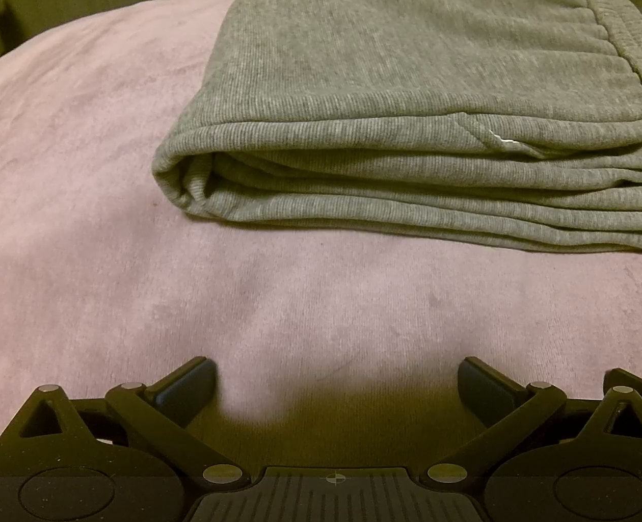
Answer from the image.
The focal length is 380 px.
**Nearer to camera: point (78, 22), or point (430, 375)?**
point (430, 375)

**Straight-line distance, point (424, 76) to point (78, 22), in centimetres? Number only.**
55.2

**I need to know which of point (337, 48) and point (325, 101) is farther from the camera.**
point (337, 48)

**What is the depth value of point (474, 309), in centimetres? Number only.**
15.9

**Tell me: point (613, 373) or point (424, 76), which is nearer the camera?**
point (613, 373)

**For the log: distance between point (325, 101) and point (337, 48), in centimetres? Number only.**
7.1

